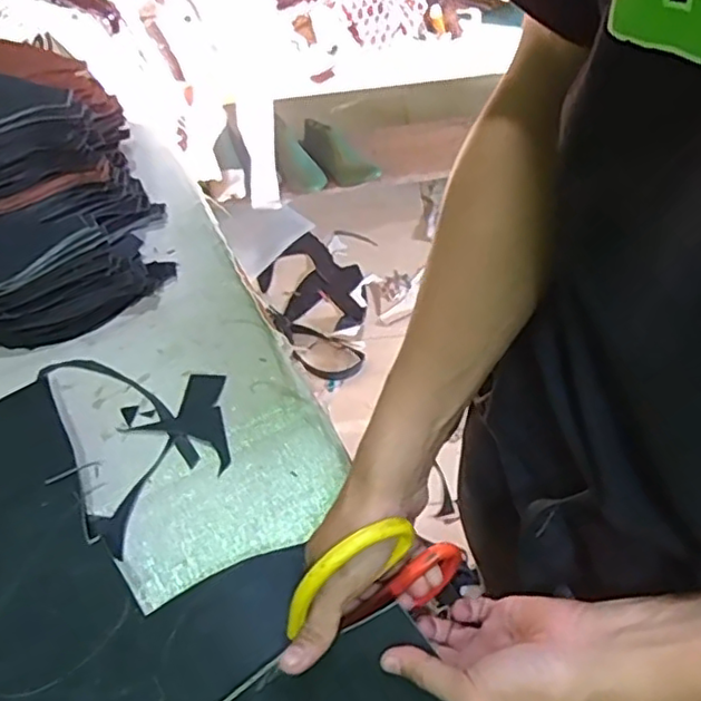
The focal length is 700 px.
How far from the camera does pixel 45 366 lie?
67.8cm

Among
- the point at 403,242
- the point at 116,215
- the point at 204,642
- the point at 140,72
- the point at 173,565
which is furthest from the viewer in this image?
the point at 403,242

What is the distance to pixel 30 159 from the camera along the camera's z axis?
628mm

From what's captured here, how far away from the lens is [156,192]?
78.5cm

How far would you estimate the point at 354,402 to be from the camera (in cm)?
141.4

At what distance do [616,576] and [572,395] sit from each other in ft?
0.473

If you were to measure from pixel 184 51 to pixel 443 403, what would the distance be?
0.849 meters

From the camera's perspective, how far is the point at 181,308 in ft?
2.320

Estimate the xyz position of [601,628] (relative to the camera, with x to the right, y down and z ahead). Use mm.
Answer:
(136, 151, 372)

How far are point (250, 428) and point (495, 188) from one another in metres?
0.339

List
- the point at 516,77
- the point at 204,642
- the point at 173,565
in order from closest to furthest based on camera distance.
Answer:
the point at 516,77
the point at 204,642
the point at 173,565

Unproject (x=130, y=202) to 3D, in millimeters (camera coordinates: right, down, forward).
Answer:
(-221, -148, 717)

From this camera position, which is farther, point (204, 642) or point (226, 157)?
point (226, 157)

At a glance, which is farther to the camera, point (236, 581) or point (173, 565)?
point (173, 565)

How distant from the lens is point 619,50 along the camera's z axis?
0.830 ft

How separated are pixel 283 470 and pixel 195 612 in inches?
5.84

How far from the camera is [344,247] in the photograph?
165.6cm

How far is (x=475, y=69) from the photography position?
1118mm

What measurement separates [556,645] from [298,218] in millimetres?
1419

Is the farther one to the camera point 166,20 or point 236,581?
point 166,20

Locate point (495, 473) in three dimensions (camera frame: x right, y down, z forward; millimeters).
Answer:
(113, 96, 541)

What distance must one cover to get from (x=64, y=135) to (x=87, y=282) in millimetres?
129

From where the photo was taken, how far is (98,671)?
497mm
